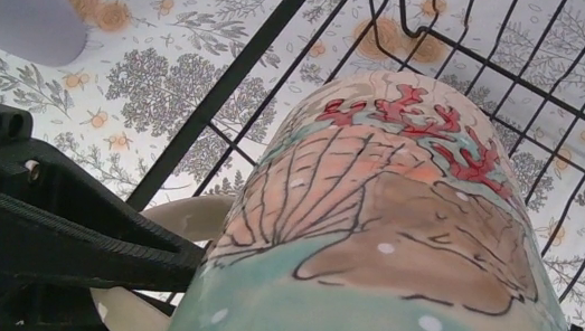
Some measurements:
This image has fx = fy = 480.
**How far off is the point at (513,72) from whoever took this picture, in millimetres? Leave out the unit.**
375

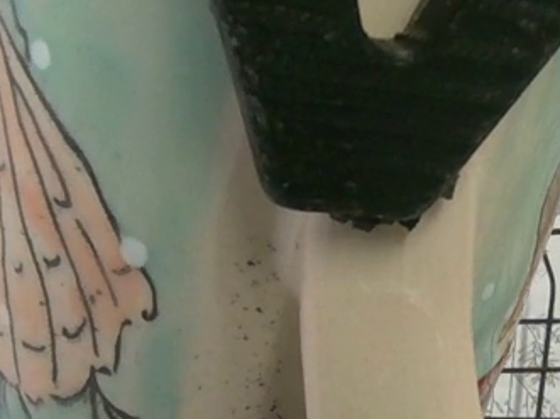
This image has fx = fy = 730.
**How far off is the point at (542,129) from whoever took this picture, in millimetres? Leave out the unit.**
76

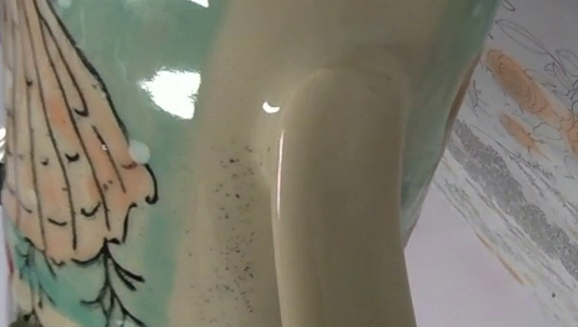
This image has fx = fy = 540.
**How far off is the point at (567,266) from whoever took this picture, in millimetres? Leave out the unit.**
294

